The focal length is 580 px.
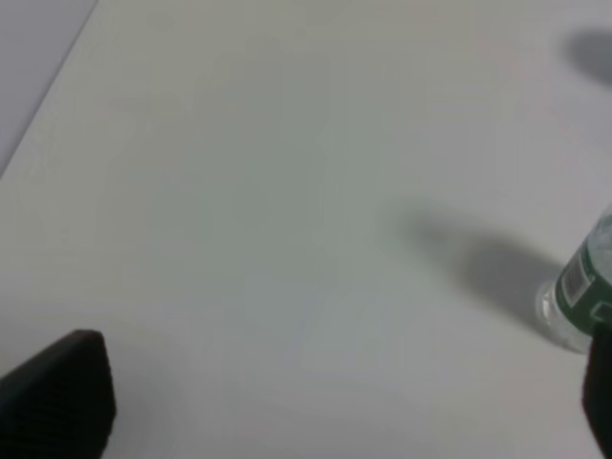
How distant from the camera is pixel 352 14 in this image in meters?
0.565

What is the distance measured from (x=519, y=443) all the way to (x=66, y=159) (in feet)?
1.184

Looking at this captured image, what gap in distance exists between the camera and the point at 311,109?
47.9 centimetres

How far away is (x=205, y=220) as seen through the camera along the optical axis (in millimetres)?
404

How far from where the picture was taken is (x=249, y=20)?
55.7cm

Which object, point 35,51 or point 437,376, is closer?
point 437,376

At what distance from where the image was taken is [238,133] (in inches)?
18.10

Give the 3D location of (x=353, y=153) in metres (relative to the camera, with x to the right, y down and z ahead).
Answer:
(0.037, -0.056, 0.448)

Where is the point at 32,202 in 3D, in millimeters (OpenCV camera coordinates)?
(-191, -17, 412)

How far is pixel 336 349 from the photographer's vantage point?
0.348m

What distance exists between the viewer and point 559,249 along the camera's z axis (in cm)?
39.4

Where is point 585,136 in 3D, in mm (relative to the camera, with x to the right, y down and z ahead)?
(221, -71, 463)

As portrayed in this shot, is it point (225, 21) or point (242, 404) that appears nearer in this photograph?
point (242, 404)

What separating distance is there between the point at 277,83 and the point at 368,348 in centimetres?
25.4

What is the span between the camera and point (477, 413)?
0.330 metres

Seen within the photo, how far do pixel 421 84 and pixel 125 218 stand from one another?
0.270 metres

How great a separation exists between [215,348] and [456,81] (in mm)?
313

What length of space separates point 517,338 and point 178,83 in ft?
1.096

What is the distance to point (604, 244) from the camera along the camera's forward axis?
0.295 meters

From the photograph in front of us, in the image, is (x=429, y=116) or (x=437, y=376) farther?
(x=429, y=116)

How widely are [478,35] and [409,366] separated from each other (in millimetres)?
345
